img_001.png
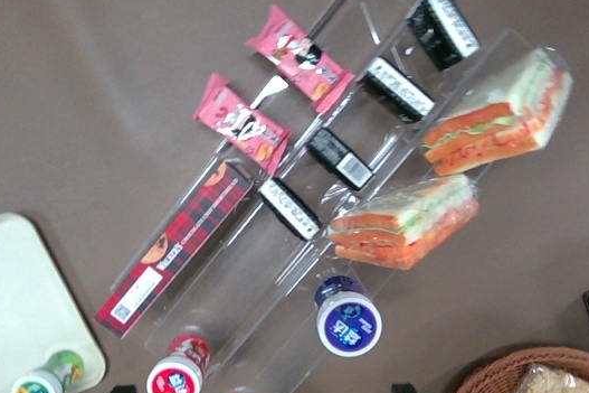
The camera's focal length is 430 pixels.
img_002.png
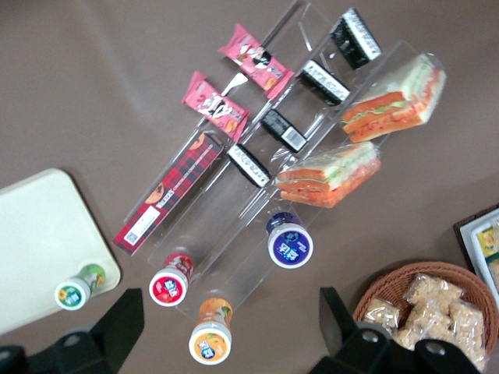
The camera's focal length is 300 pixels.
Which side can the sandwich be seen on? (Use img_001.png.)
right
